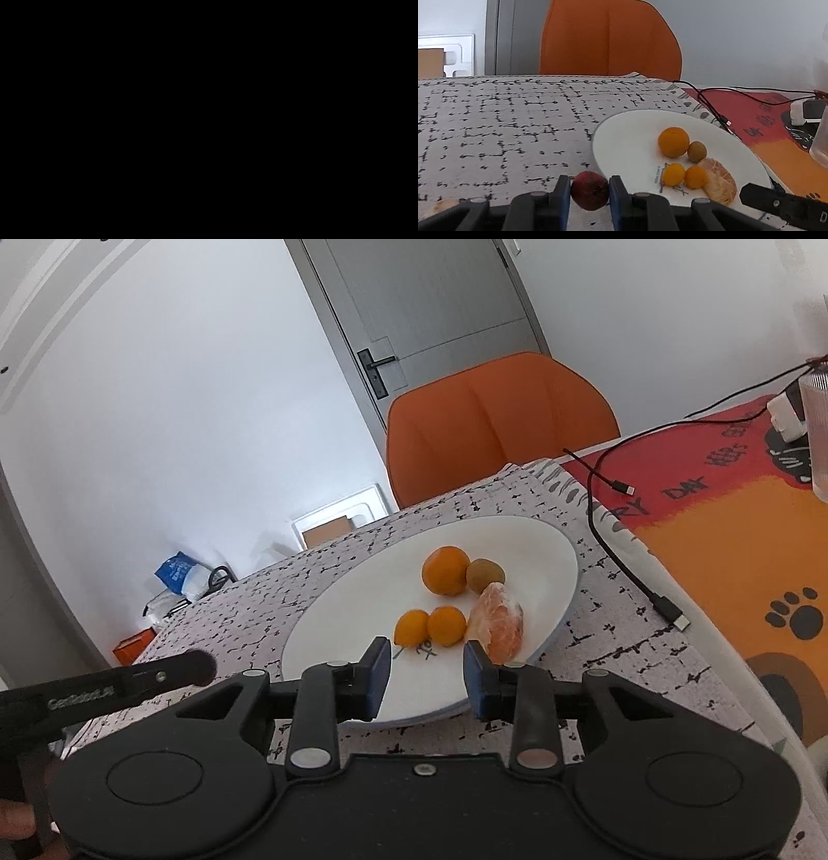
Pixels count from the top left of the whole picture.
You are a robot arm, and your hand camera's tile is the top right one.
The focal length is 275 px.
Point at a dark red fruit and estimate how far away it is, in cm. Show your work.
Pixel: (589, 189)
Opposite edges: (589, 171), (589, 210)
Apparent span = 210 - 171 = 39 px
Real span ~ 2.0 cm
Distance = focal length * real span / apparent span = 275 * 2.0 / 39 = 14.1 cm
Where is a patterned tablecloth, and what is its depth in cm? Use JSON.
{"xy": [447, 135], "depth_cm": 29.6}
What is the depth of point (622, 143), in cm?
31.1
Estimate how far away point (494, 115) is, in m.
0.356
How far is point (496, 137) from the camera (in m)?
0.310
